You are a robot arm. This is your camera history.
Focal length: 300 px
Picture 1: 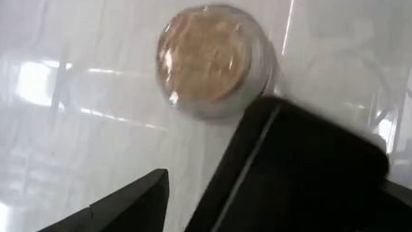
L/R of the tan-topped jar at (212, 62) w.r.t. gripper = Left.
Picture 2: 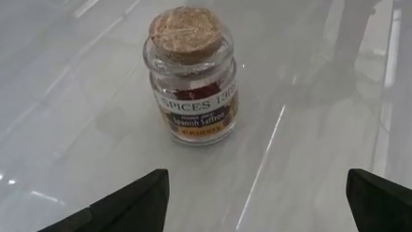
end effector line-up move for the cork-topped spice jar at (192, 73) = 2.6 cm to the left / 3.5 cm up.
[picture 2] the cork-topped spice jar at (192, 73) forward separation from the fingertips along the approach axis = 2.4 cm.
